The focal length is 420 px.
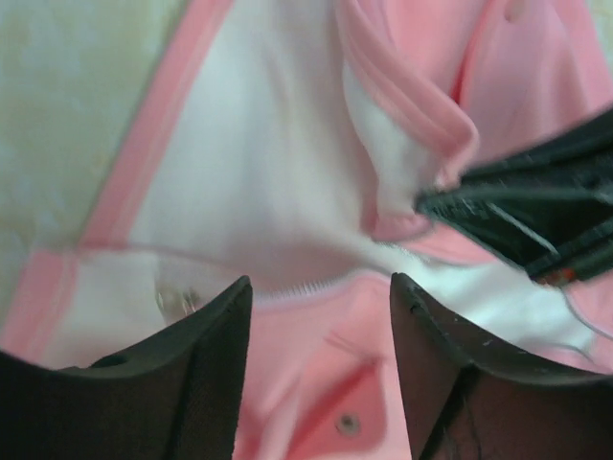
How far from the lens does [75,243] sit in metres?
0.23

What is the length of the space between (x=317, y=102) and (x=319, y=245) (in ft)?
0.32

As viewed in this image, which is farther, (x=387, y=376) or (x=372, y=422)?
(x=387, y=376)

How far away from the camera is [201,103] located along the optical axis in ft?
0.82

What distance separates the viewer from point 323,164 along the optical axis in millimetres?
284

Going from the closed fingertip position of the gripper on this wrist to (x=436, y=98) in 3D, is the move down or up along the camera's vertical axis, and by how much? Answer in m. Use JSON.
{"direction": "up", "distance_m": 0.079}

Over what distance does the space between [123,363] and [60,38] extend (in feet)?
0.69

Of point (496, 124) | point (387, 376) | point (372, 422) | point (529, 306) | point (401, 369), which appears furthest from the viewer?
point (529, 306)

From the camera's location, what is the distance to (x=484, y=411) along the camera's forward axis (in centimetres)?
6.1

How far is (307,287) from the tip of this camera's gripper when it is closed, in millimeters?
140

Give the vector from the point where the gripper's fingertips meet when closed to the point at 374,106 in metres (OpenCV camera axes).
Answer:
(0.027, -0.078, 0.048)

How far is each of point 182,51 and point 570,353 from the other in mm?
444

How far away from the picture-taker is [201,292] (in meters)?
0.25

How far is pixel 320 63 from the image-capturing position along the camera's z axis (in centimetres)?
26.9

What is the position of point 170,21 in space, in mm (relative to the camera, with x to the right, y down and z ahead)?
(-77, -119, 238)

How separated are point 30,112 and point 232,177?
11.0 centimetres

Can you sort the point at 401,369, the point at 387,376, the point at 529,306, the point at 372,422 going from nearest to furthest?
the point at 401,369 → the point at 372,422 → the point at 387,376 → the point at 529,306

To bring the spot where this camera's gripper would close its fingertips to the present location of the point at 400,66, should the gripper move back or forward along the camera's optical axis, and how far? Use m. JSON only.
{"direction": "forward", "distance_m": 0.034}

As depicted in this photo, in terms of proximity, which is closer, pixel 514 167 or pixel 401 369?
pixel 401 369

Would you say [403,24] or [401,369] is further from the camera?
[403,24]

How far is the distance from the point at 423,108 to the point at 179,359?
6.16 inches

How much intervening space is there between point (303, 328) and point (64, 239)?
0.14 metres

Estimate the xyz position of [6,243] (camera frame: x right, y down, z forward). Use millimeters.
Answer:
(-156, 7, 220)

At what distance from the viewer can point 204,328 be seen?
0.313ft

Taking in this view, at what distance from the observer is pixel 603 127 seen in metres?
0.19

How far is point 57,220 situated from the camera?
228 millimetres

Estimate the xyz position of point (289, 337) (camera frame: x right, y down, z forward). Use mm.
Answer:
(-10, 66, 253)
